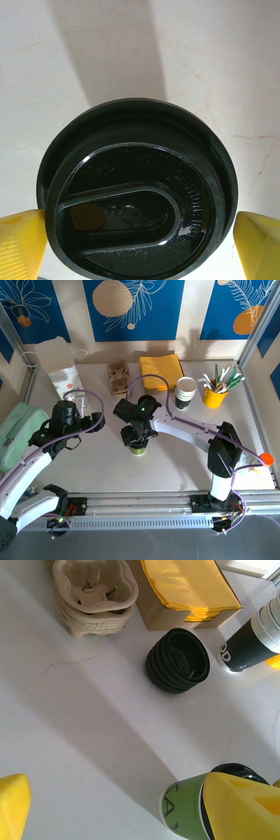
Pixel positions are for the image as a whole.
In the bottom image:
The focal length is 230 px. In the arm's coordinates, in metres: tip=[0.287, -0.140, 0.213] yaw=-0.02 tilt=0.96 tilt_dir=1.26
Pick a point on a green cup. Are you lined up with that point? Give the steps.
Green cup: at (185, 805)
Going straight down, the gripper lands at: (51, 802)
Gap right in the image ≈ 0.126 m
Gap up in the image ≈ -0.005 m
Image right, in the arm's axes = (cos(yaw), sin(yaw)) = (cos(-0.02), sin(-0.02)) = (1.000, -0.020)
Image up, in the arm's axes = (-sin(yaw), cos(yaw)) = (0.020, 1.000)
Move = gap right * image right + gap up * image up = 0.126 * (1.000, -0.020) + (-0.005) * (0.020, 1.000) = (0.126, -0.008) m
Target = tip + move = (0.287, -0.140) + (0.126, -0.008) = (0.413, -0.148) m
Length of the move = sqrt(0.126^2 + (-0.008)^2) = 0.126 m
Lined up (within 0.02 m)? 0.126 >= 0.02, so no
